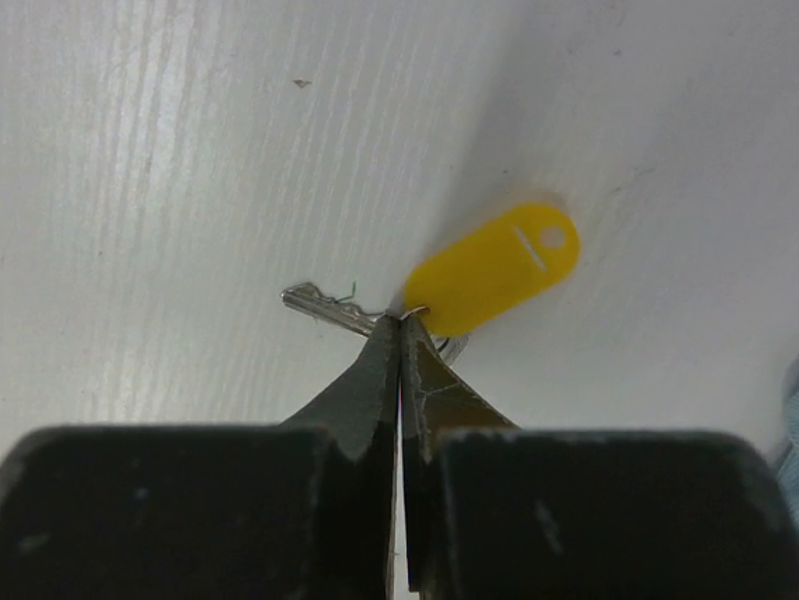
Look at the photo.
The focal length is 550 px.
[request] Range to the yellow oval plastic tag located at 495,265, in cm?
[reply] The camera is 14.3 cm from the yellow oval plastic tag located at 495,265.
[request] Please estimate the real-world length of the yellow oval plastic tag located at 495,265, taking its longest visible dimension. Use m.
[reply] 0.045 m, roughly.
